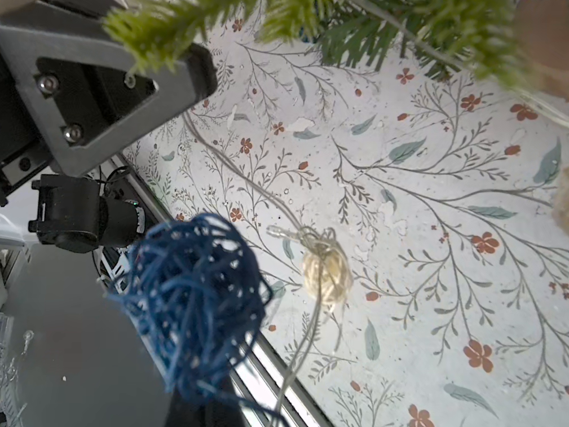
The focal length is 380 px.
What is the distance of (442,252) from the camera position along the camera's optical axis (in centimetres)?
33.5

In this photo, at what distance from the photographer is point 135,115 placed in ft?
0.41

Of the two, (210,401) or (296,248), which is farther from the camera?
(296,248)

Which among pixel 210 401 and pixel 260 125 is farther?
pixel 260 125

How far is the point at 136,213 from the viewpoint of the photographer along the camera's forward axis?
1.682 ft

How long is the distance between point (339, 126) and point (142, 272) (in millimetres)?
323

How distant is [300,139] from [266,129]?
48 millimetres

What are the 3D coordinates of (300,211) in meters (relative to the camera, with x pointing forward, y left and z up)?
(0.401, -0.013, 0.003)

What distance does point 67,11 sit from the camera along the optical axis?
10.9 cm

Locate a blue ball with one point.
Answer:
(194, 299)

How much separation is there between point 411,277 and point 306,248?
0.310ft

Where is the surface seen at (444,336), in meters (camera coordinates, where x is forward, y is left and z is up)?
(0.327, -0.115, -0.084)

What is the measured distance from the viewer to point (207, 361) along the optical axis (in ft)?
0.29

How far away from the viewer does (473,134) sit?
0.34m

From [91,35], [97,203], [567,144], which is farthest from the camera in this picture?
[97,203]

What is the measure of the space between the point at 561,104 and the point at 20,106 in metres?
0.35

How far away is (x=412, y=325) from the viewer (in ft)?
1.11

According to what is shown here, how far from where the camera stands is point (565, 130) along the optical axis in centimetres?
30.8
